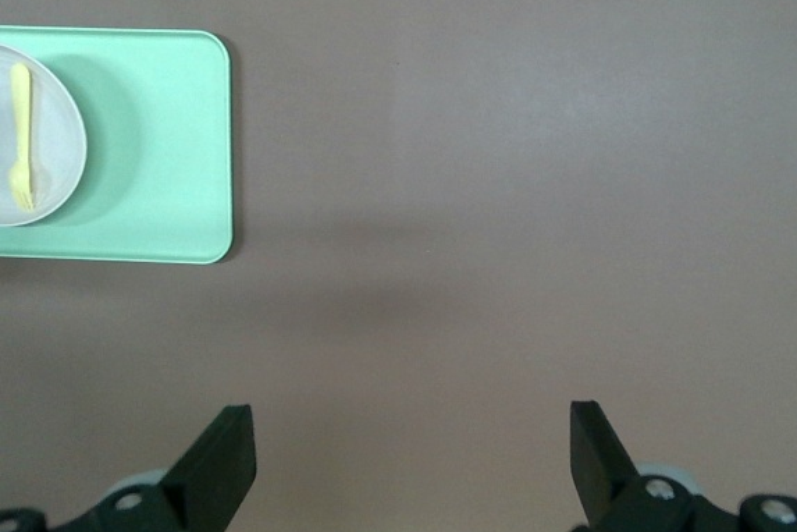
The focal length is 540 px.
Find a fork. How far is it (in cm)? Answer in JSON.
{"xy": [20, 77], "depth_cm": 61.3}
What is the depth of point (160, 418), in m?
0.670
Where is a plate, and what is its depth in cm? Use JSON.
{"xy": [57, 123], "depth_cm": 62.3}
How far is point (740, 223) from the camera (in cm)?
61.2
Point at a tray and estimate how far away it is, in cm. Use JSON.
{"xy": [149, 199], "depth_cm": 63.2}
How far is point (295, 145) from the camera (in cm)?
62.1
